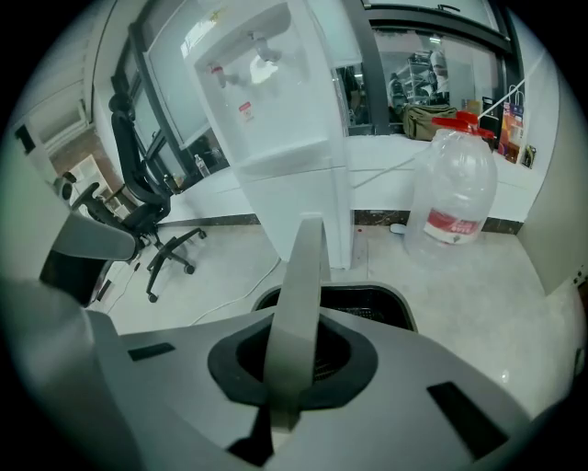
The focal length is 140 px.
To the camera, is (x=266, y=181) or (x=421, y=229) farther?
(x=421, y=229)

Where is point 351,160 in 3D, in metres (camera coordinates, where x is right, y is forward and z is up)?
(0.212, 0.486, 0.300)

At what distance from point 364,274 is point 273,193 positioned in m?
0.427

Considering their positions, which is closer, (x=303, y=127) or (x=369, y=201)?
(x=303, y=127)

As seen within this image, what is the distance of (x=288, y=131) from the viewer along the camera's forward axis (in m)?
0.254

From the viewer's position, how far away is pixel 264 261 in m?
0.672

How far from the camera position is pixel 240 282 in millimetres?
612

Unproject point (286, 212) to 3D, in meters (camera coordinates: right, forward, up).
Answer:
(-0.033, 0.387, 0.066)

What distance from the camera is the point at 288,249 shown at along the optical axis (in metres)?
0.526

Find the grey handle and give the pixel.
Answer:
(299, 303)

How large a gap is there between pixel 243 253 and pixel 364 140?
86.6cm

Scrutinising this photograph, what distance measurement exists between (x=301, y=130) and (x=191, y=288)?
0.919 meters

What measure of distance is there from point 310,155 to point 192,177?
1.338 m

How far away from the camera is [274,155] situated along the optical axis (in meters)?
0.252

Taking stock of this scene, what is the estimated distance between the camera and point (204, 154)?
106.0 cm

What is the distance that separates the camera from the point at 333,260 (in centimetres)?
48.0

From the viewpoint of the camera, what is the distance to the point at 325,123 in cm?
21.0

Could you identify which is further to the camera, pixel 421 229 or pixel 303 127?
pixel 421 229
